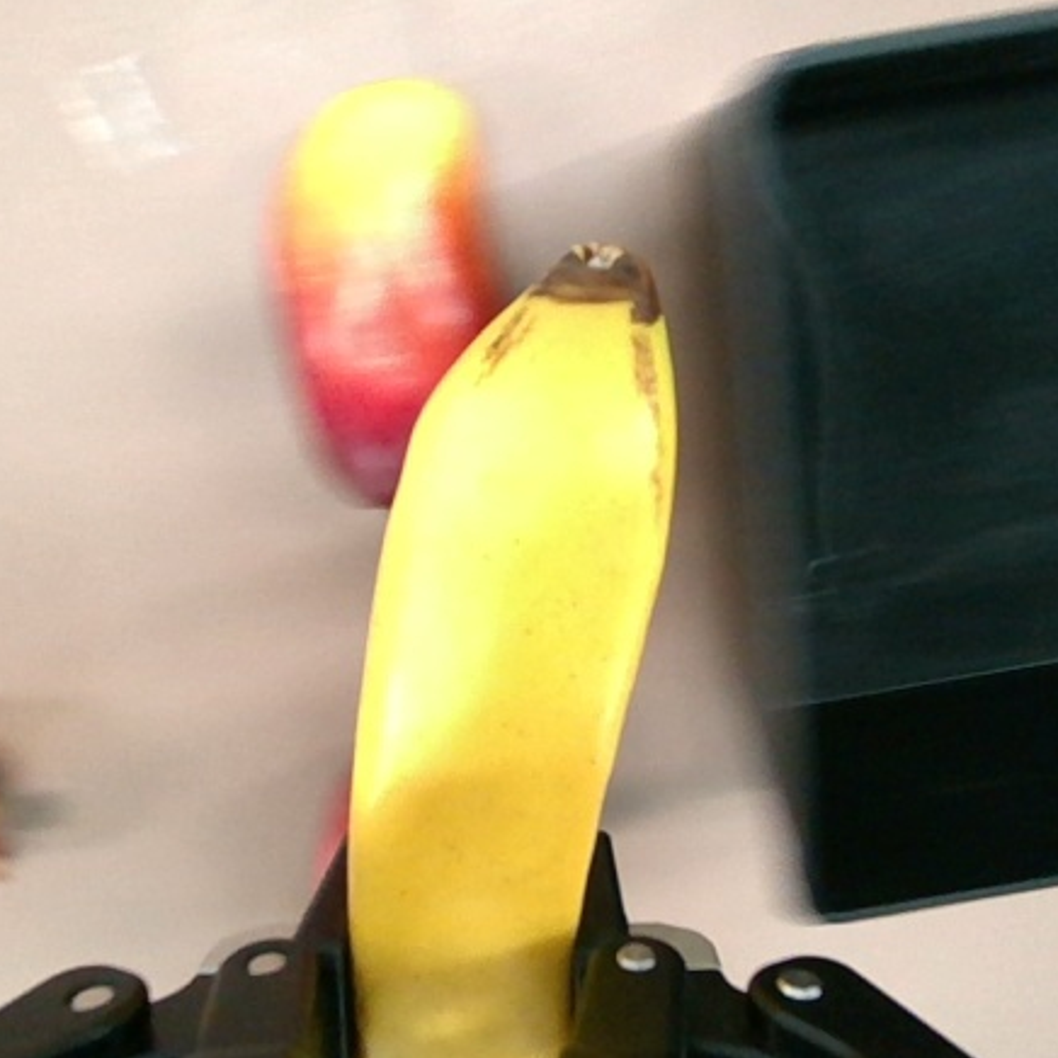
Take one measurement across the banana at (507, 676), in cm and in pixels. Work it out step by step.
Real size ≈ 3.6 cm
Edge pixels: (367, 648), (626, 701)
Size in the image = √((626 − 367)² + (701 − 648)²) = 264 px
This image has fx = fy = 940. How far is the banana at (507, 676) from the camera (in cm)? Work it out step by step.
Distance from the camera = focal length × real size ÷ size in the image = 940 × 3.6 ÷ 264 = 12.8 cm
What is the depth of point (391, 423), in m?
0.27
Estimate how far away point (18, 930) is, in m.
0.40
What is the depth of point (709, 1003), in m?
0.11
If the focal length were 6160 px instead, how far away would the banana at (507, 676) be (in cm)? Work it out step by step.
Distance from the camera = focal length × real size ÷ size in the image = 6160 × 3.6 ÷ 264 = 84.0 cm
